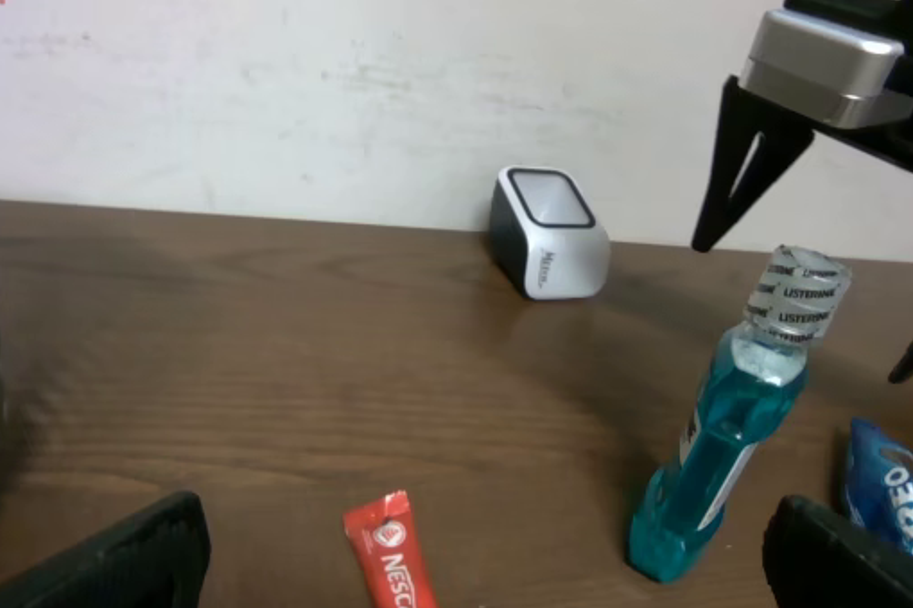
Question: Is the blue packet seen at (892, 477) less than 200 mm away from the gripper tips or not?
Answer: No.

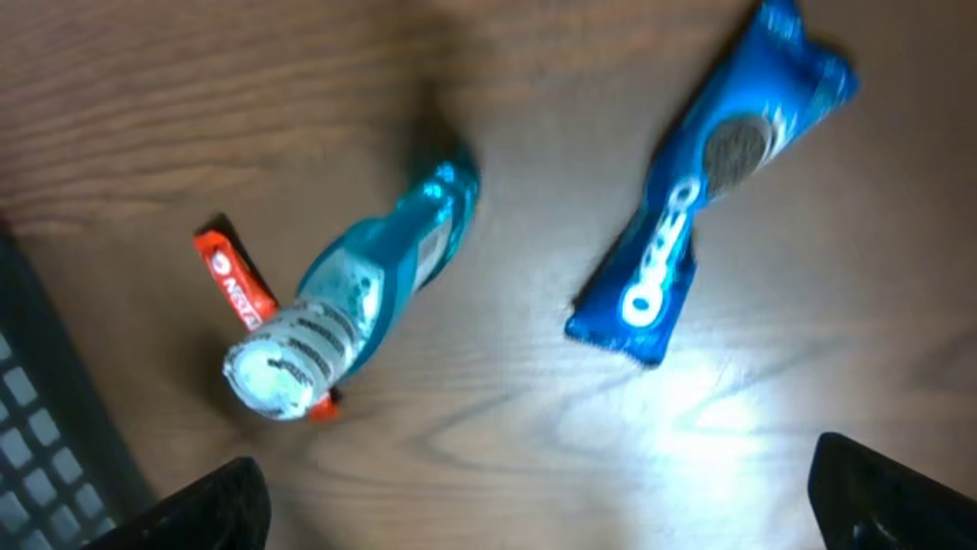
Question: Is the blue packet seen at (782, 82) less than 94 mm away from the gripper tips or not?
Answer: No.

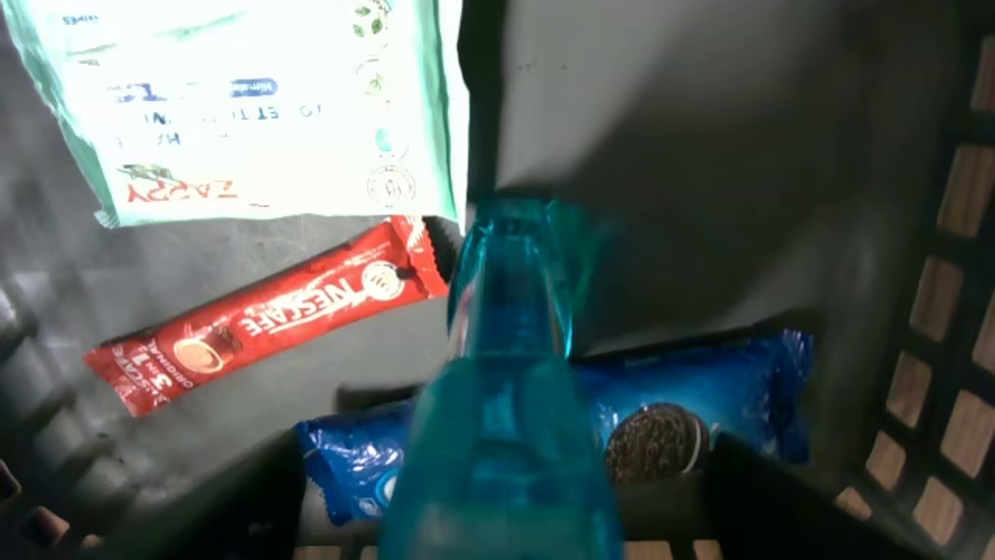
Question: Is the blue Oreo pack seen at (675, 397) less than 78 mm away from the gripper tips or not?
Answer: No.

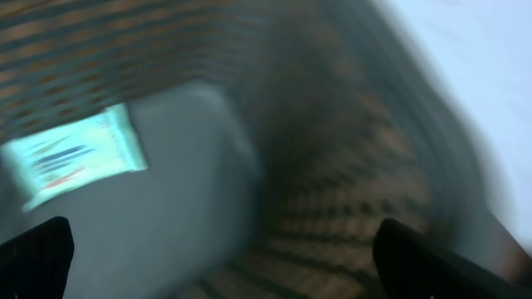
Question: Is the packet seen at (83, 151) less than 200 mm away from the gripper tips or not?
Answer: No.

